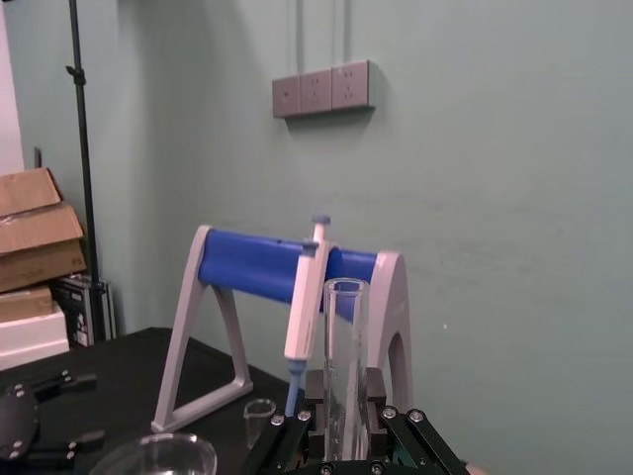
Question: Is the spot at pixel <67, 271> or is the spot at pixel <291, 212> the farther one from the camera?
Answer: the spot at pixel <67, 271>

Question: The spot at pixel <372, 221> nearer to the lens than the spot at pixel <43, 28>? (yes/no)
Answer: yes

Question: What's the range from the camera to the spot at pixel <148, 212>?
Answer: 1417 mm

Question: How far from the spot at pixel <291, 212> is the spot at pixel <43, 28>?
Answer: 1787 mm

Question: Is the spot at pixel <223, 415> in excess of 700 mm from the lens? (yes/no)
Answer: no

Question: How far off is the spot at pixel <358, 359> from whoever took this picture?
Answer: 149 mm

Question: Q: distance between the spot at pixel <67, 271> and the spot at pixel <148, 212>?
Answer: 623 mm

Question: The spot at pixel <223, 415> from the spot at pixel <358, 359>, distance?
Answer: 492 mm

